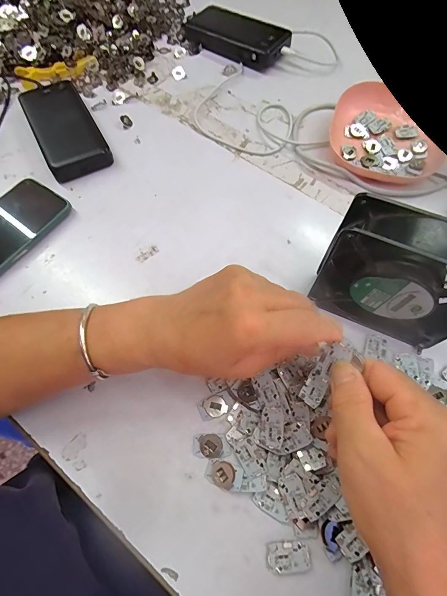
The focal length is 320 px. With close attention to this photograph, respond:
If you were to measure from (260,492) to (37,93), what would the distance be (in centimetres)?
54.8

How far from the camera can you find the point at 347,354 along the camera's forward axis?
20.9 centimetres

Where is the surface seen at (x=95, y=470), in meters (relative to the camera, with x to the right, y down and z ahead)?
(-0.104, 0.141, 0.265)

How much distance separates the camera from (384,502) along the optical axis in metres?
0.15

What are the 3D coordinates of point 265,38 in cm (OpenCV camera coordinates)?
(6.1, -37.7, 47.5)

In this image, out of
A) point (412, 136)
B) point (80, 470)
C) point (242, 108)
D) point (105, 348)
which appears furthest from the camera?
point (242, 108)

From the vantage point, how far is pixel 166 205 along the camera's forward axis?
1.243 ft

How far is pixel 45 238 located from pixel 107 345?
20.5 centimetres

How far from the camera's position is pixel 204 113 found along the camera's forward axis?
1.486ft

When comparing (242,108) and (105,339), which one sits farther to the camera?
(242,108)

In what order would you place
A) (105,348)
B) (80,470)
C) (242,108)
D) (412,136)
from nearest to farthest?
(105,348), (80,470), (412,136), (242,108)

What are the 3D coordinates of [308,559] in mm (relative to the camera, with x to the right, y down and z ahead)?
(62, 190, 234)

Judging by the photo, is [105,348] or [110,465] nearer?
[105,348]

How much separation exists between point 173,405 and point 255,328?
5.43 inches

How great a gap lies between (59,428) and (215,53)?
0.56m

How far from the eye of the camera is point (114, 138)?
42.8 centimetres

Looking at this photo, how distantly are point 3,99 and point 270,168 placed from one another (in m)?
0.40

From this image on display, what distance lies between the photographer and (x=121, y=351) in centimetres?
22.6

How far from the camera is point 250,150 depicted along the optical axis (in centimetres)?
42.0

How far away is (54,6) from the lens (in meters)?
0.49

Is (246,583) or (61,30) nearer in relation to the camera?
(246,583)

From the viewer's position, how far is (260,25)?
478 mm

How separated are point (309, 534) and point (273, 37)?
603 mm
